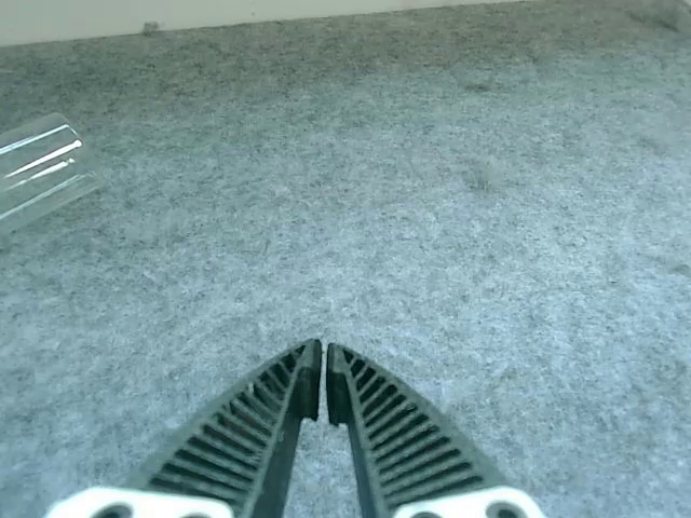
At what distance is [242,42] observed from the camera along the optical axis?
0.362 meters

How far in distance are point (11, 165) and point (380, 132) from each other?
0.208m

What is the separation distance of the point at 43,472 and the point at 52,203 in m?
0.140

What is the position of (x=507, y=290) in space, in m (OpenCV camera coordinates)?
(0.069, 0.014, 0.225)

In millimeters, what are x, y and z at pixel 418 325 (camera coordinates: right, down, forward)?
(26, 29, 211)

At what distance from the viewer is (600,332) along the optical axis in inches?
8.36

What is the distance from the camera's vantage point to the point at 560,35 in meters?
0.389

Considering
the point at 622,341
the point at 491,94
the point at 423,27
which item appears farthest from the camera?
the point at 423,27

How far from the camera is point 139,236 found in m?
0.238

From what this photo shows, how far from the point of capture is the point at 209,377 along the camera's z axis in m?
0.193

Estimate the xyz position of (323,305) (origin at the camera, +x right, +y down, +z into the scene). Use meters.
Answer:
(-0.015, 0.021, 0.216)

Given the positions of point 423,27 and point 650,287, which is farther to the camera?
point 423,27

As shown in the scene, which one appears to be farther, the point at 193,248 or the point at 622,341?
the point at 193,248

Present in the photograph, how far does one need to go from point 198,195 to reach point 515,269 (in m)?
0.167

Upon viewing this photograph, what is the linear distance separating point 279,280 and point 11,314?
0.114 meters

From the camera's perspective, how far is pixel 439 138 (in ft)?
0.975

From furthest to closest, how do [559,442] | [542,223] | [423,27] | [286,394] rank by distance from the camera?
[423,27], [542,223], [559,442], [286,394]

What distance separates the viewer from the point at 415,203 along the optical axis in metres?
0.261

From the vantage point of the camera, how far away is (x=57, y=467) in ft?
0.556

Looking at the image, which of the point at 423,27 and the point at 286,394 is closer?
the point at 286,394

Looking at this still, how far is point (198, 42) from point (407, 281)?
257mm

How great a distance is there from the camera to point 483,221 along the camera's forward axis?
254mm

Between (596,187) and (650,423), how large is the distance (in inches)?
5.42
